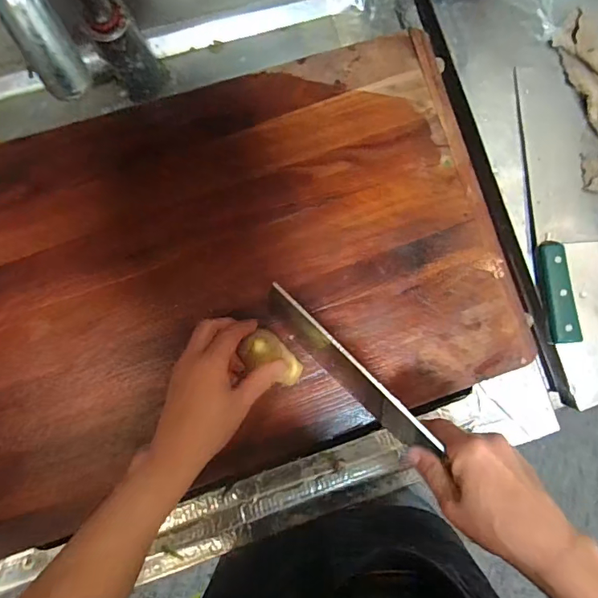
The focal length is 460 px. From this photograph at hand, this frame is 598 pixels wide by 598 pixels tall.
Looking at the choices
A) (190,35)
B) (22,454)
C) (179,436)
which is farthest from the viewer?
(190,35)

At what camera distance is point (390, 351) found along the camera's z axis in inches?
19.00

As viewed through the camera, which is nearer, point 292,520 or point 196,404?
point 196,404

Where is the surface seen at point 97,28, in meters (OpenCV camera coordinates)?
(-0.171, -0.232, 0.415)

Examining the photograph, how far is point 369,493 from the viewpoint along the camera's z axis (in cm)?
49.2

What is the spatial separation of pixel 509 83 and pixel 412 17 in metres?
0.135

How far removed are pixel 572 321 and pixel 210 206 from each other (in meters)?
0.402

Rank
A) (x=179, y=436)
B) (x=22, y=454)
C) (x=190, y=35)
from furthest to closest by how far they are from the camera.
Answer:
(x=190, y=35) → (x=22, y=454) → (x=179, y=436)

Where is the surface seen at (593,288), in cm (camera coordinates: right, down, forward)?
(33.6, -1.2, 50.5)

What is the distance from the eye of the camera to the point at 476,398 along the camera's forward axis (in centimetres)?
50.7

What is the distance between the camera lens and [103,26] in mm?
416

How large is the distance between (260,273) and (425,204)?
0.190m

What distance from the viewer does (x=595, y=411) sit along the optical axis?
132.2 cm

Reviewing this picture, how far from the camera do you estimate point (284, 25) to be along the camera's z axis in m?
0.535

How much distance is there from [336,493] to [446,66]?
0.488m

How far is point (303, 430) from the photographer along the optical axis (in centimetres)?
48.6

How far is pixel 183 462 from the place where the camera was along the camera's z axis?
0.365m

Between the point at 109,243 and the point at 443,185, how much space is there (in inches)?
13.95

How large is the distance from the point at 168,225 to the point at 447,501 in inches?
14.47

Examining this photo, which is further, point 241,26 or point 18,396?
point 241,26

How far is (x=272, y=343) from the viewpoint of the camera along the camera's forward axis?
439mm

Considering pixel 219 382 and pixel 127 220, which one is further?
pixel 127 220

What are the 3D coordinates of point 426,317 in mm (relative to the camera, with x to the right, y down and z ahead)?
(138, 21, 487)
